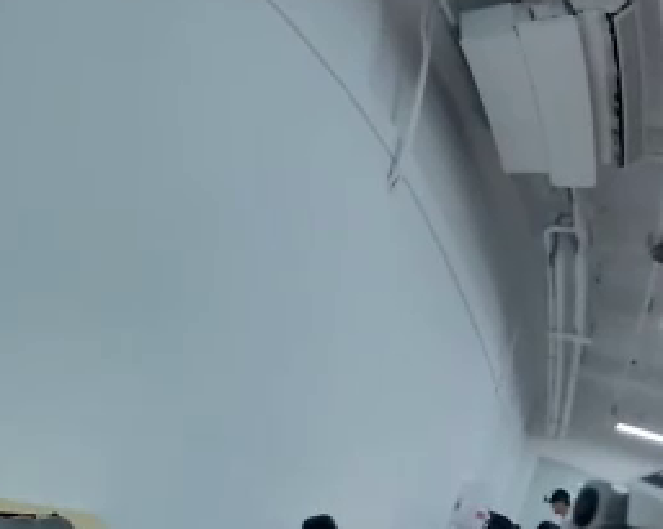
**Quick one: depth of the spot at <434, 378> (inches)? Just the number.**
81

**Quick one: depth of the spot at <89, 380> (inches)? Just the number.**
23

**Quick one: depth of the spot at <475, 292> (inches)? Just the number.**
105

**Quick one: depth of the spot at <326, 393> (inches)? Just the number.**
49

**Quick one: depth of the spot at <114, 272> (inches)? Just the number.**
26

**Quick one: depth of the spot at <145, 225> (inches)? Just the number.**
29

